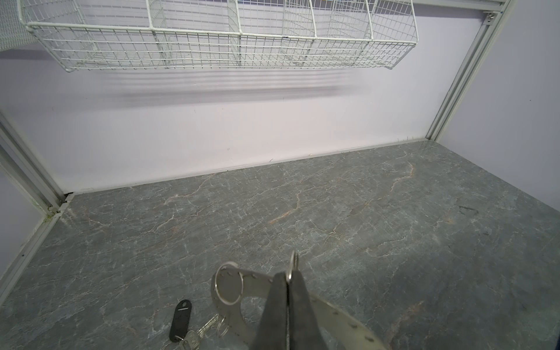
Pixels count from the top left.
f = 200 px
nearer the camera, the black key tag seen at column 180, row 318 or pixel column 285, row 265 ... black key tag seen at column 180, row 318
